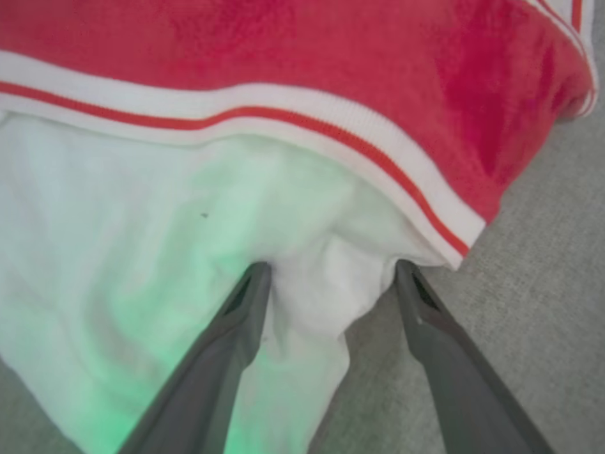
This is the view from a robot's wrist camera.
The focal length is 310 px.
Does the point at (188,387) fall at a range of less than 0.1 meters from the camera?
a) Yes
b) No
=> a
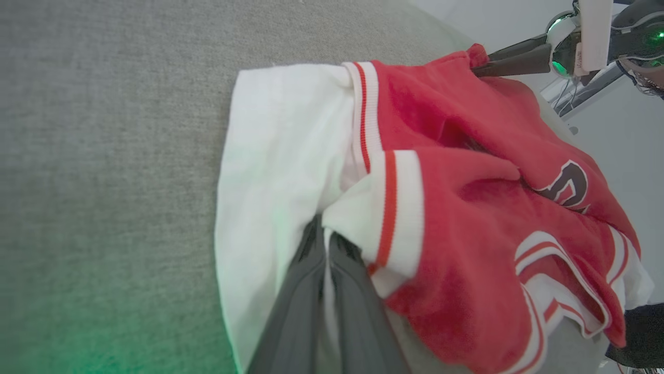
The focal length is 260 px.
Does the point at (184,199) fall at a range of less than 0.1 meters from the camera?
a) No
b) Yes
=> b
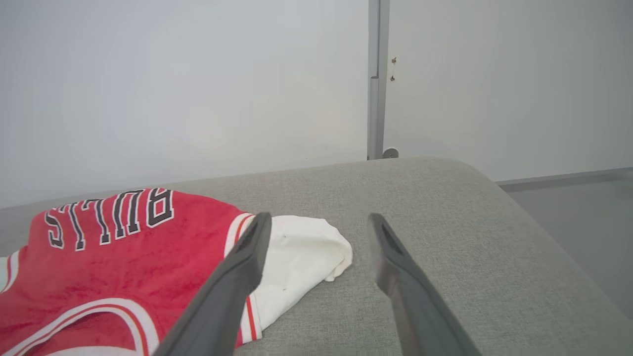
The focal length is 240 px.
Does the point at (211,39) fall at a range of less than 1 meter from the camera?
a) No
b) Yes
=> b
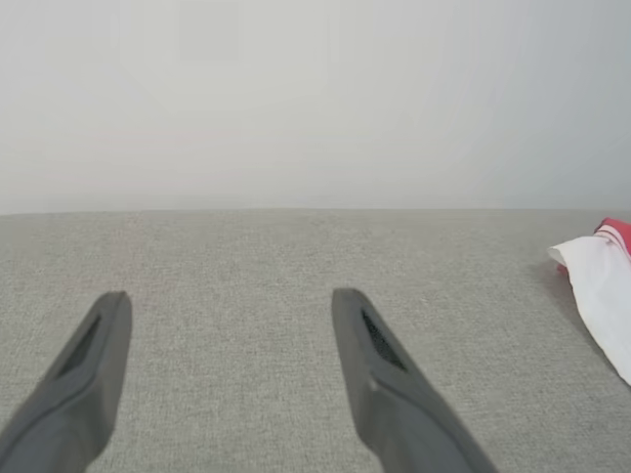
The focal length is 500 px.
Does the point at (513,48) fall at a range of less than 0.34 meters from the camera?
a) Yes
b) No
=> b
